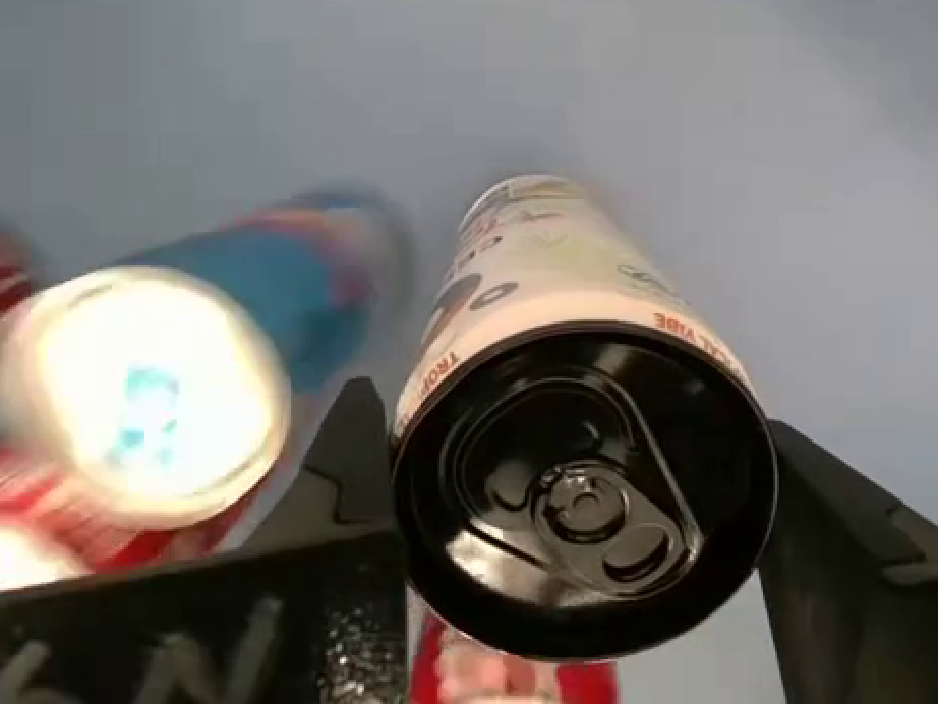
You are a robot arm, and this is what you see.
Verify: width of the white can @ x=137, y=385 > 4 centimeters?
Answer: Yes.
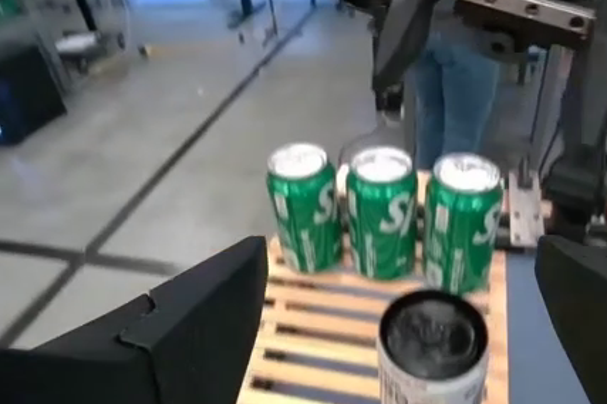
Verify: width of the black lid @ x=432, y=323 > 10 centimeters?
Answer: No.
